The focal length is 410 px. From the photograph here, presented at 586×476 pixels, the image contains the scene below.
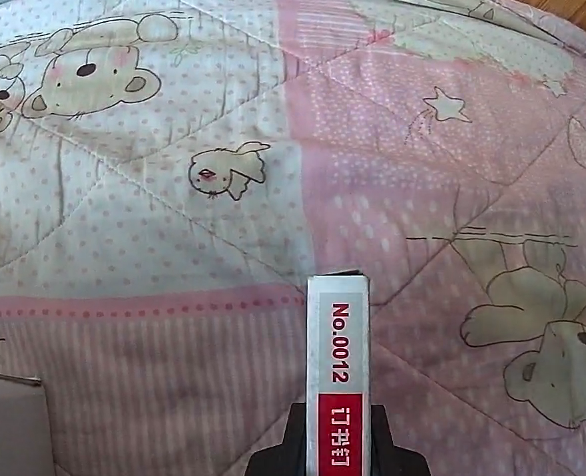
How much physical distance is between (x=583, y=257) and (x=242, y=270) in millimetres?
197

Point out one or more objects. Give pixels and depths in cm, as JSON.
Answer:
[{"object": "pink quilt", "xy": [202, 178], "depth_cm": 17.7}, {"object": "staple box", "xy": [337, 351], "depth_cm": 8.6}]

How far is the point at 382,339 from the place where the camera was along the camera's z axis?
162mm

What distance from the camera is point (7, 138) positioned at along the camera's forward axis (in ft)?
0.563

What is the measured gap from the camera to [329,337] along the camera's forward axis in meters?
0.088

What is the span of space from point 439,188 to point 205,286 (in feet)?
0.404

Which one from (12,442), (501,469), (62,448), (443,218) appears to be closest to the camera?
(12,442)

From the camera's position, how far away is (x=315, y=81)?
0.212 m

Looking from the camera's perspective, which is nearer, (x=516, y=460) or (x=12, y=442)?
(x=12, y=442)

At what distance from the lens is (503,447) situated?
149 mm

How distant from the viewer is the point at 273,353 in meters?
0.152

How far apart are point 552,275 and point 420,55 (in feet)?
0.523

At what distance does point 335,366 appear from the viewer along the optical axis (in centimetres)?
8.5

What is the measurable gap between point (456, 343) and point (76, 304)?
0.163 m

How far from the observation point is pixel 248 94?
0.201 meters

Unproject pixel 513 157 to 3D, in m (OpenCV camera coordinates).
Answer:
(0.130, -0.054, 0.219)

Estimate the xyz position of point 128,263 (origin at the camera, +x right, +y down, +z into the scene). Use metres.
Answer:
(-0.067, 0.008, 0.158)

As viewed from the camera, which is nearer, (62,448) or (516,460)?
(62,448)
